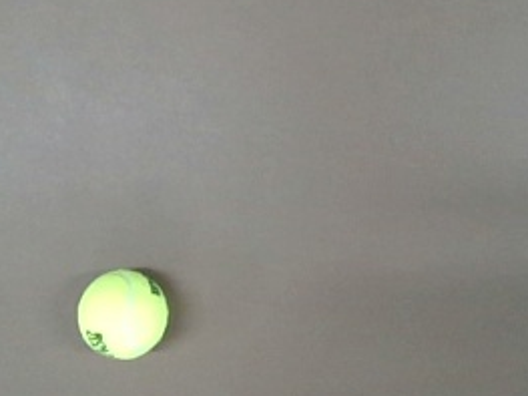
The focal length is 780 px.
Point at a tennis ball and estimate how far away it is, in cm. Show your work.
Location: (123, 312)
Opposite edges: (77, 314), (167, 314)
Span in the image = 167 - 77 = 90 px
Actual span ≈ 6.7 cm
Depth = focal length × actual span / span in the image = 780 × 6.7 / 90 = 58.1 cm
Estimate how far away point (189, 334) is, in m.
0.628
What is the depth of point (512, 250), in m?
0.606
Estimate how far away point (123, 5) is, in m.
0.621
